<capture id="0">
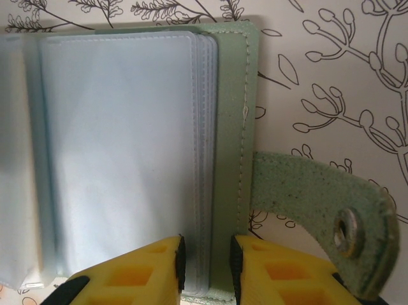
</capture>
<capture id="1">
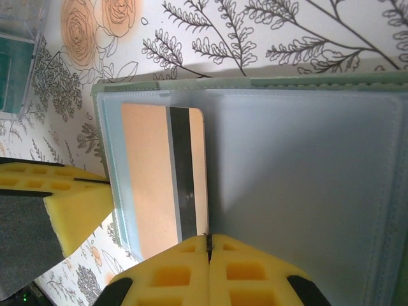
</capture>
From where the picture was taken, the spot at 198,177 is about 96 millimeters away.
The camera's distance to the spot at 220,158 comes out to 96 millimeters.
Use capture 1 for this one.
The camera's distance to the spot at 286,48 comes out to 75 millimeters.
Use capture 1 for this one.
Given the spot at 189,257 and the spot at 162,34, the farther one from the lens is the spot at 162,34.
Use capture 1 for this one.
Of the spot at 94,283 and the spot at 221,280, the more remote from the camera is the spot at 94,283.
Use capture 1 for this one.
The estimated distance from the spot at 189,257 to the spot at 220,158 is 38 millimeters.
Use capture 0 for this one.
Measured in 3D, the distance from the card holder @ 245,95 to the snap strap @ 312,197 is 39 millimeters.
